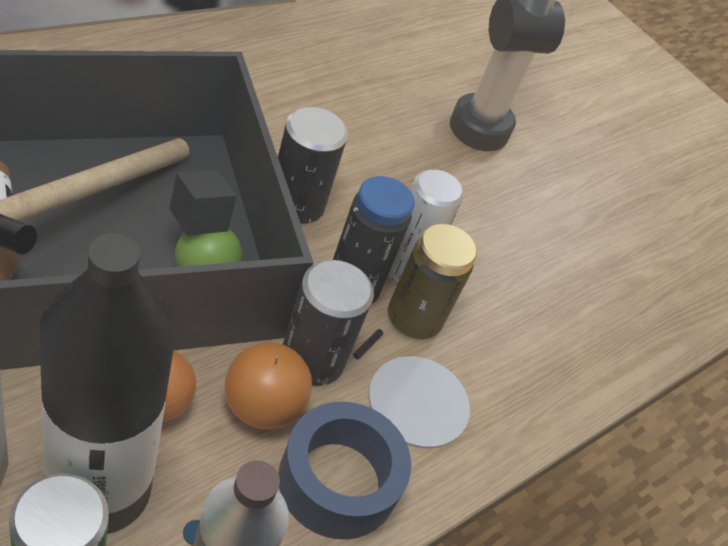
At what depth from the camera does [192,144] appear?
42.27 inches

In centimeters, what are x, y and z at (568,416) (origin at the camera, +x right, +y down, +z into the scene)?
(21.2, 14.9, 96.1)

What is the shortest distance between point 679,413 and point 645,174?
39.41 inches

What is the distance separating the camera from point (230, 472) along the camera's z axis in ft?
2.716

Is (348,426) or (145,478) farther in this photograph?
(348,426)

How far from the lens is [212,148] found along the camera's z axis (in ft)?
3.536

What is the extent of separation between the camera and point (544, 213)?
1153 mm

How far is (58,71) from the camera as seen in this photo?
0.956 m

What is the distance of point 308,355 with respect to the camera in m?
0.867

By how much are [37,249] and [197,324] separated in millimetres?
193

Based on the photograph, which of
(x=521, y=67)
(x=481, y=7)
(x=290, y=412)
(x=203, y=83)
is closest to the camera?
(x=290, y=412)

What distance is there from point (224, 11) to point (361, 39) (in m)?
0.190

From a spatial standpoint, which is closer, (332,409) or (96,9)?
(332,409)

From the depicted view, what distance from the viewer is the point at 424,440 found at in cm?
89.4

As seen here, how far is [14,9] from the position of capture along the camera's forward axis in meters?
1.143

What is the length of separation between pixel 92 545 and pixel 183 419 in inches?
8.64

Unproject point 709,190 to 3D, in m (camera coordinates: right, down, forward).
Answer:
(0.472, -0.112, 1.266)
